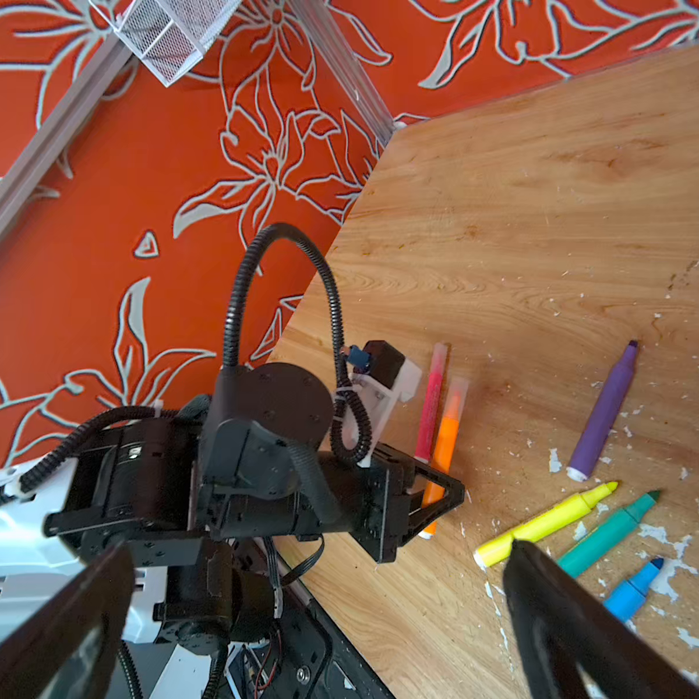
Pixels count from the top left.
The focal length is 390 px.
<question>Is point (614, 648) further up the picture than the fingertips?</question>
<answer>No.</answer>
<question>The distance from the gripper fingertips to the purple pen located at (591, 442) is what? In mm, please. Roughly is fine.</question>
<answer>The fingertips are 314 mm from the purple pen located at (591, 442).</answer>
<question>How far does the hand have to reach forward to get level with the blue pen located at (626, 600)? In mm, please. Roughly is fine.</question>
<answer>Something like 103 mm.</answer>
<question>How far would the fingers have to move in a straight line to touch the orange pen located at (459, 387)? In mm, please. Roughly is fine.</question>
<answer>I'd put it at 369 mm.</answer>
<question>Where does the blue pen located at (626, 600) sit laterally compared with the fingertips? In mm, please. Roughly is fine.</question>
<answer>For the blue pen located at (626, 600): 206 mm to the right.</answer>
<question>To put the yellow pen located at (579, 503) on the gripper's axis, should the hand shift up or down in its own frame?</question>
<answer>To aim directly at the yellow pen located at (579, 503), the end effector must shift, in its own frame, down.</answer>
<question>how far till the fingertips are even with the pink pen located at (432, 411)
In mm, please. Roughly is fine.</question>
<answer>About 293 mm.</answer>
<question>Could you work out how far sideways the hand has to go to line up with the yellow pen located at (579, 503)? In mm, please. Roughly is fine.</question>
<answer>Probably 200 mm to the right.</answer>
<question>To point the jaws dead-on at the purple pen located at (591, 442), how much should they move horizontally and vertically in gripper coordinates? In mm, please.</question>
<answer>The alignment correction needed for the purple pen located at (591, 442) in the gripper's own frame is 218 mm to the right and 123 mm down.</answer>
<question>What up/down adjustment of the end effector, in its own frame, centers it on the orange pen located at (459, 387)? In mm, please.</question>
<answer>The up/down offset of the orange pen located at (459, 387) from the tool axis, in the gripper's frame, is 147 mm down.</answer>
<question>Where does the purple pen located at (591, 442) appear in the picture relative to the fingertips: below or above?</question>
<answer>The purple pen located at (591, 442) appears above the fingertips in the picture.</answer>
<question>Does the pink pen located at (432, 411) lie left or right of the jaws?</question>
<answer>For the pink pen located at (432, 411), it's right.</answer>
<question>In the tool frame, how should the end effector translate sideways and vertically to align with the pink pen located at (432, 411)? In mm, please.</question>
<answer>In the tool frame, pointing the fingers straight at the pink pen located at (432, 411) calls for a shift of 119 mm to the right and 169 mm down.</answer>
